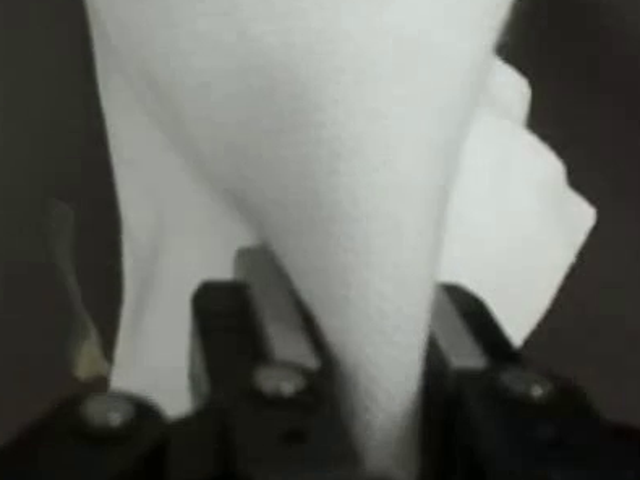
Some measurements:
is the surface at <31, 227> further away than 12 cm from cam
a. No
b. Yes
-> b
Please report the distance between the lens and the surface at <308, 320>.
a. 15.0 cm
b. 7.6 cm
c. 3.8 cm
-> a
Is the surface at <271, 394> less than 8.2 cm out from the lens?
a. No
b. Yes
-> a
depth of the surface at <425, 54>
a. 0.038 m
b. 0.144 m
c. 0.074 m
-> b
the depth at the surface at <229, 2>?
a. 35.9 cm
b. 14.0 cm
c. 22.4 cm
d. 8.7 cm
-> b
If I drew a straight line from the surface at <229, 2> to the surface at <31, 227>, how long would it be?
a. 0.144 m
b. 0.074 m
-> a
